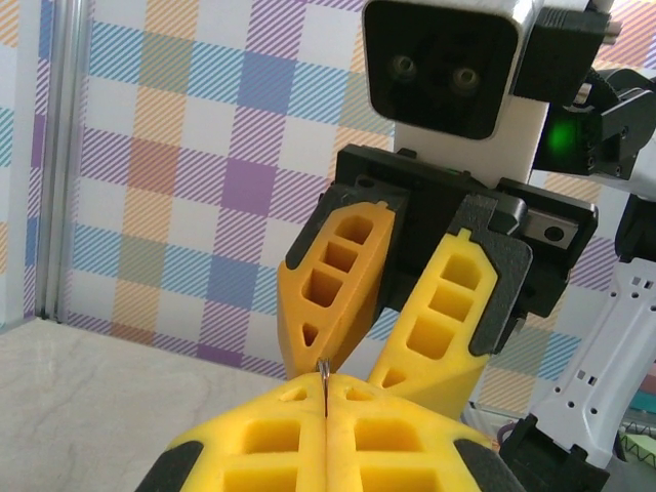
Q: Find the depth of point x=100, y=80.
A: Approx. 69.0 cm
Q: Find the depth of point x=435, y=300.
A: Approx. 11.9 cm
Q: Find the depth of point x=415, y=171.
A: Approx. 14.9 cm
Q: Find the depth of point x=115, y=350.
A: Approx. 65.0 cm
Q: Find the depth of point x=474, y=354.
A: Approx. 10.5 cm
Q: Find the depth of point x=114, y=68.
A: Approx. 68.5 cm
